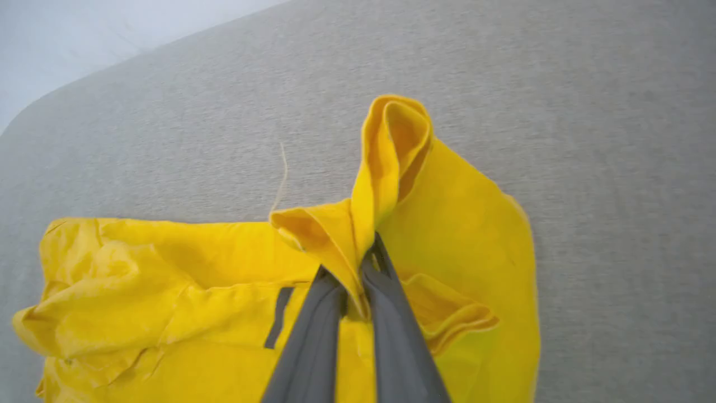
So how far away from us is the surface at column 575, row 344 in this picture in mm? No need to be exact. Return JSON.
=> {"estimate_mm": 132}
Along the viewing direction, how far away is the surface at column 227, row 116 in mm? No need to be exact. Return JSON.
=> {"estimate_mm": 258}
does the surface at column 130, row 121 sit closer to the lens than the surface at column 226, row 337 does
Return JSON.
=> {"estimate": false}
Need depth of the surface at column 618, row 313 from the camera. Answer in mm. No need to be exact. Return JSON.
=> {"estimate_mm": 131}
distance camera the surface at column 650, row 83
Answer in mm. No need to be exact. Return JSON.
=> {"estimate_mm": 166}
